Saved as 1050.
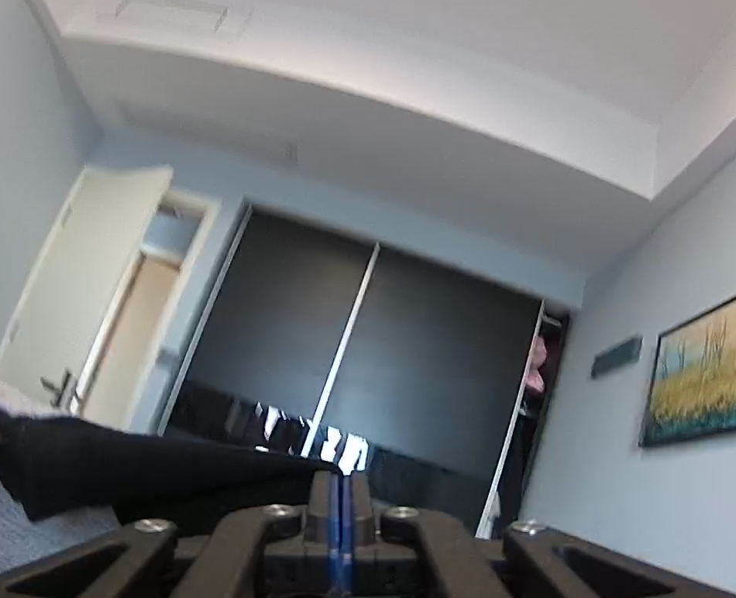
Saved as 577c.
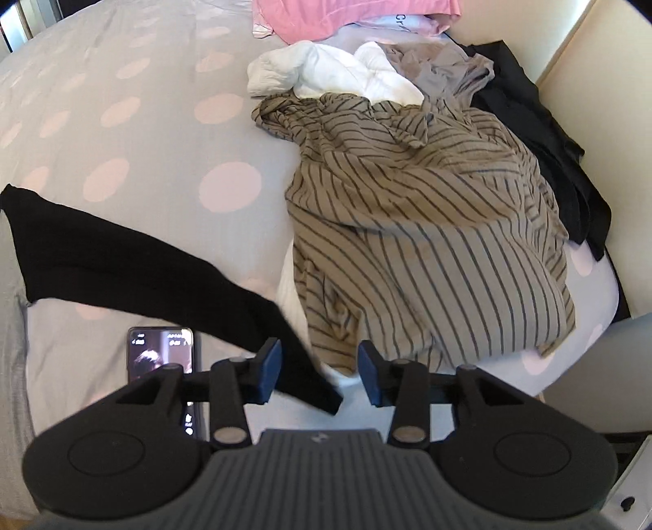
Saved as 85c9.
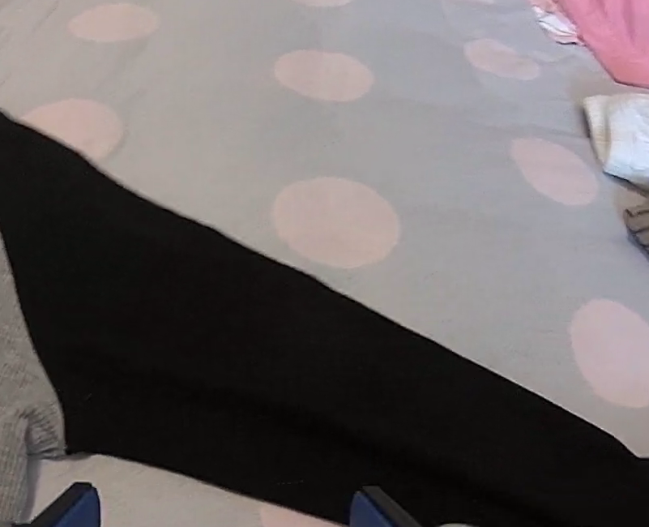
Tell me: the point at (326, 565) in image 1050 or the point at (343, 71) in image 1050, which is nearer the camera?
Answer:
The point at (326, 565) in image 1050
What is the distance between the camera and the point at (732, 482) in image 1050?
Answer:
3.8 feet
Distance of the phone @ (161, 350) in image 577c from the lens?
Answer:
0.8 feet
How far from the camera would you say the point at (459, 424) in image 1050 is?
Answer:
8.8 feet
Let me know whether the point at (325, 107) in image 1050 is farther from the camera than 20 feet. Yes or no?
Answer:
No
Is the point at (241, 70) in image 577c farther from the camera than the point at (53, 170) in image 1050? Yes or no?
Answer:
No
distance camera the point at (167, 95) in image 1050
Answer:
8.1 feet
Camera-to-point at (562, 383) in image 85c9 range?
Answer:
1.0 feet
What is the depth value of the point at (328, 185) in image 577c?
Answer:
0.9 feet
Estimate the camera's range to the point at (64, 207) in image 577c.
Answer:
0.9 feet
